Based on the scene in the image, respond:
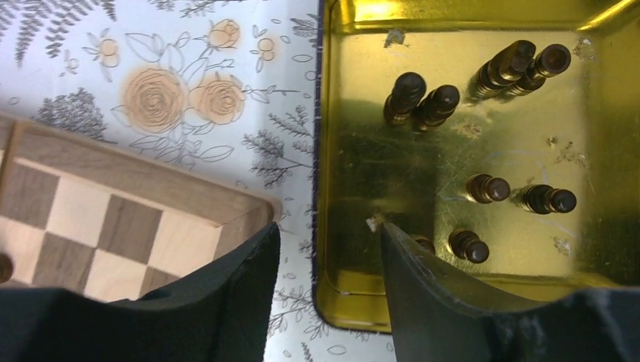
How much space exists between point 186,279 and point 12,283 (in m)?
0.176

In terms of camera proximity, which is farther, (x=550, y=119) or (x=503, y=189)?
(x=550, y=119)

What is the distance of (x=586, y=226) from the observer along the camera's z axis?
7.33 inches

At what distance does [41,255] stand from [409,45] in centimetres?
23.2

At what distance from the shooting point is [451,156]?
194 mm

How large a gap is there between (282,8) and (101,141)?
0.446ft

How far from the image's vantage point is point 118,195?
189 millimetres

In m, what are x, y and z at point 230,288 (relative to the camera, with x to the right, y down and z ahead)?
(-0.020, 0.024, 0.079)

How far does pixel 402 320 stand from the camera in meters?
0.099

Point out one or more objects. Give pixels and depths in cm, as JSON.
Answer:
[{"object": "shiny yellow tin", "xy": [488, 150], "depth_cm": 19.2}]

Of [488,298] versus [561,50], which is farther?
[561,50]

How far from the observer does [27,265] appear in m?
0.194

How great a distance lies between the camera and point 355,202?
200 millimetres

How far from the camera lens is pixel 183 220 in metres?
0.186

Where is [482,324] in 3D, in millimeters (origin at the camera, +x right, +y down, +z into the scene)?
(22, 20, 47)

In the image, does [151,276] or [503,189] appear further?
[151,276]

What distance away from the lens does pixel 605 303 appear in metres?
0.031

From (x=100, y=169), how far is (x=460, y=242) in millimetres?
195
